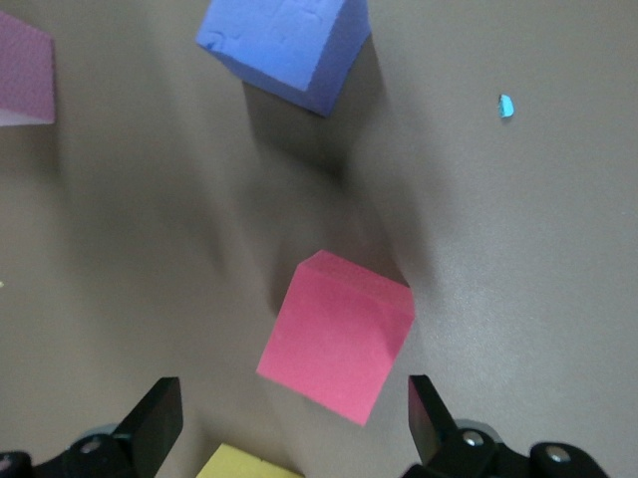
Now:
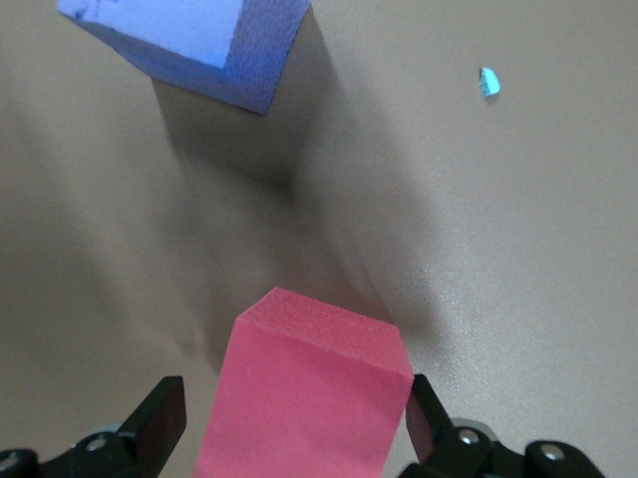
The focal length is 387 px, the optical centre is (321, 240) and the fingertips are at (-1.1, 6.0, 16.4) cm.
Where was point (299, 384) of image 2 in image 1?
[336, 312]
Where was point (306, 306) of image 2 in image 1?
[344, 265]
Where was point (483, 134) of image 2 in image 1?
[496, 147]
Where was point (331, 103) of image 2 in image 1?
[379, 112]
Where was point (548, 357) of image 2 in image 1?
[528, 325]
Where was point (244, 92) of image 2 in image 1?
[315, 103]
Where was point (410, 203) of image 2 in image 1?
[431, 196]
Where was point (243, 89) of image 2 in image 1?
[314, 101]
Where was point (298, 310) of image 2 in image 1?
[338, 266]
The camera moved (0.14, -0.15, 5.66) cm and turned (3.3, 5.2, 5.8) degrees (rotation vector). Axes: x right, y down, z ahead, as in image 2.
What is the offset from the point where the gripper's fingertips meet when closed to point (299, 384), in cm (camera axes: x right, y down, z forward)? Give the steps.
Same point in image 1: (336, 312)
Lens distortion: small
With the camera's turn undone = (336, 312) rotated by (-3.3, -5.2, -5.8) degrees = (309, 335)
Parallax in y = 335 - 384 = -49 px
Pixels from centre = 335 - 240 = 95 px
Depth = (focal length * move down - pixels from centre * move ahead) / parallax = (387 * (-0.15) - 95 * 5.66) / (-49) = (-58.05 - 537.7) / (-49) = -595.75 / (-49) = 12.2 cm
Right of the camera = (x - centre x) * depth / focal length = (299 - 321) * 12.2 / 387 = -0.7 cm
Down from the camera = (y - centre y) * depth / focal length = (384 - 240) * 12.2 / 387 = 4.5 cm
Offset = (right, down, depth) - fingertips = (-0.7, 4.5, 12.2) - (-1.1, 6.0, 16.4) = (0.4, -1.5, -4.2) cm
Between the fingers? no
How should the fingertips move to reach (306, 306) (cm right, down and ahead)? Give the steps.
Same point in image 1: (344, 265)
Lens distortion: small
With the camera's turn undone = (344, 265) rotated by (-3.3, -5.2, -5.8) degrees = (312, 287)
Parallax in y = 287 - 306 = -19 px
Pixels from centre = 287 - 240 = 47 px
Depth = (focal length * move down - pixels from centre * move ahead) / parallax = (387 * (-0.15) - 47 * 5.66) / (-19) = (-58.05 - 266.02) / (-19) = -324.07 / (-19) = 17.1 cm
Right of the camera = (x - centre x) * depth / focal length = (306 - 321) * 17.1 / 387 = -0.7 cm
Down from the camera = (y - centre y) * depth / focal length = (306 - 240) * 17.1 / 387 = 2.9 cm
Offset = (right, down, depth) - fingertips = (-0.7, 2.9, 17.1) - (-1.1, 6.0, 16.4) = (0.4, -3.1, 0.7) cm
Between the fingers? no
